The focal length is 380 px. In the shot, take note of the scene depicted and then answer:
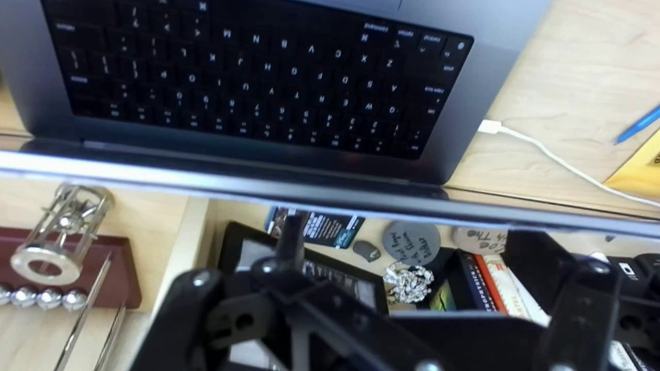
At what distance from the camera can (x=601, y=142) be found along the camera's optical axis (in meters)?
0.356

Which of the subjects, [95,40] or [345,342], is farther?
[95,40]

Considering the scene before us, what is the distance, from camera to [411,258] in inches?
15.80

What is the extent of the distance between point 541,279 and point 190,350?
11.6 cm

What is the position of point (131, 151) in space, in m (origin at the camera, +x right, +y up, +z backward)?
(-0.163, 0.029, -0.307)

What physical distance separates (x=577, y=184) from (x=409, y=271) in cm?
19.7

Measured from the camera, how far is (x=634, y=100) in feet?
1.067

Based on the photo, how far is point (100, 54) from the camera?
25.3cm

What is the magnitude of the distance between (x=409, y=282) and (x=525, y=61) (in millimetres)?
261

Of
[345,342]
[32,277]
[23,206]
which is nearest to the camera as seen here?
[345,342]

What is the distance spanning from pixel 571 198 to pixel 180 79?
1.311ft

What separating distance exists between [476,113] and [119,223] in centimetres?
33.3

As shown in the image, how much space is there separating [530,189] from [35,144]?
447 mm

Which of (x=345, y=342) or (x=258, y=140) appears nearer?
(x=345, y=342)

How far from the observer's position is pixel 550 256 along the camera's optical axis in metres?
0.127

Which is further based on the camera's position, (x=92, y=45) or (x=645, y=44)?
(x=645, y=44)

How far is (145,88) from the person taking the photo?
271 millimetres

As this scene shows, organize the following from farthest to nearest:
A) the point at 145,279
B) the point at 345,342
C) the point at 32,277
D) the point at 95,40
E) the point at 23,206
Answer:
the point at 145,279 → the point at 23,206 → the point at 32,277 → the point at 95,40 → the point at 345,342

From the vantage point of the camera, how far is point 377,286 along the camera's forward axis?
1.396 feet

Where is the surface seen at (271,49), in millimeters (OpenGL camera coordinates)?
(-42, 94, -259)

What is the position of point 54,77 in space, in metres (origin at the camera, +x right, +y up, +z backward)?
(-0.192, 0.076, -0.261)

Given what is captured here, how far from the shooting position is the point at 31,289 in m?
0.365

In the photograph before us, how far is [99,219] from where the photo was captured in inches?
12.81
